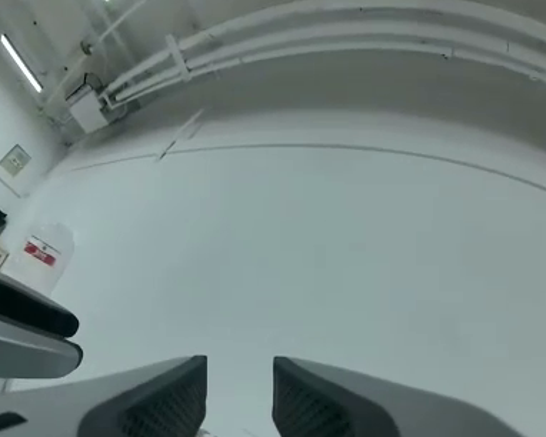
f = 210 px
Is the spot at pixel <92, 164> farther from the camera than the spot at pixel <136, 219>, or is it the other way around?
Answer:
The spot at pixel <92, 164>
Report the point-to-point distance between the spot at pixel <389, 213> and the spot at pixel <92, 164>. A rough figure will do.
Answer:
Roughly 275 cm
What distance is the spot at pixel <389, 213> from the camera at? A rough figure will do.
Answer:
Roughly 72 cm
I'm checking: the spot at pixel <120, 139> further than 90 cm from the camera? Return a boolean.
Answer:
True
